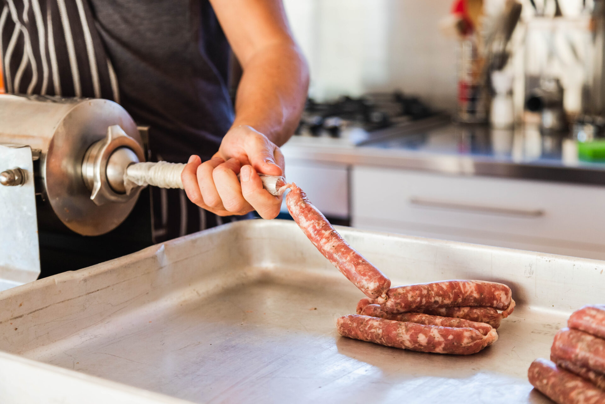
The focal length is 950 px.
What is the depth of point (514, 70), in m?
2.803
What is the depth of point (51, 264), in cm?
159.0
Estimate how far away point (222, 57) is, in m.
1.883
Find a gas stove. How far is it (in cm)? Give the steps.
Location: (362, 113)
Edge pixels: (300, 121), (435, 112)
Apparent size = sqrt((435 - 300)^2 + (121 - 112)^2) = 135 px
Actual size ≈ 41.5 cm
Distance from the camera = focal length * actual size / apparent size = 950 * 41.5 / 135 = 292.0 cm
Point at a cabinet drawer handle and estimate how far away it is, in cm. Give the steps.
Location: (475, 207)
Edge pixels: (409, 201), (543, 214)
Apparent size = sqrt((543 - 409)^2 + (214 - 201)^2) = 135 px
Actual size ≈ 32.7 cm
Distance from the camera = focal length * actual size / apparent size = 950 * 32.7 / 135 = 230.1 cm
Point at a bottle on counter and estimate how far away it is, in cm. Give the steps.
Location: (502, 100)
Edge pixels: (501, 70), (502, 128)
Apparent size = sqrt((502 - 501)^2 + (128 - 70)^2) = 58 px
Actual size ≈ 17.1 cm
Distance from the camera = focal length * actual size / apparent size = 950 * 17.1 / 58 = 280.1 cm
